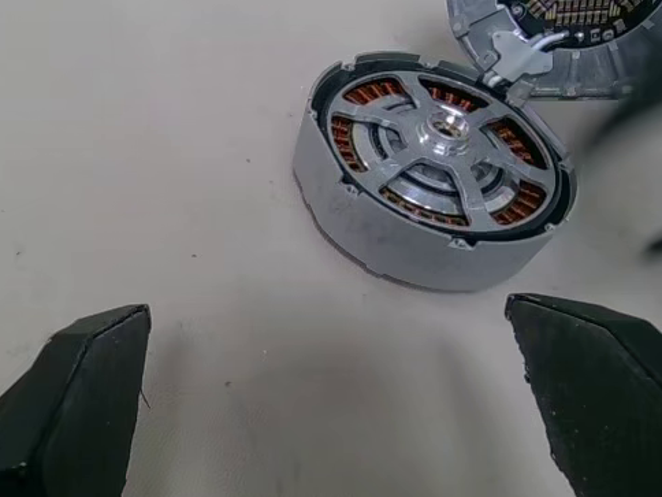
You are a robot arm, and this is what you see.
Which way, up or down in the image, would the dull-grey round lid have to slide to end up at the shiny spoked rotor?
(1) down
(2) up

(1)

With respect to the small round silver-rimmed motor housing, is the dull-grey round lid on the right or the left as seen in the photo?
(1) right
(2) left

(1)

Toward the dull-grey round lid: must the shiny spoked rotor shift left or right in the frame?
(1) right
(2) left

(1)

Does the width of the small round silver-rimmed motor housing fall short of 6.8 cm?
(1) Yes
(2) No

(2)

Does the dull-grey round lid need to move down or up in the image so that it reaches the small round silver-rimmed motor housing?
(1) up
(2) down

(2)

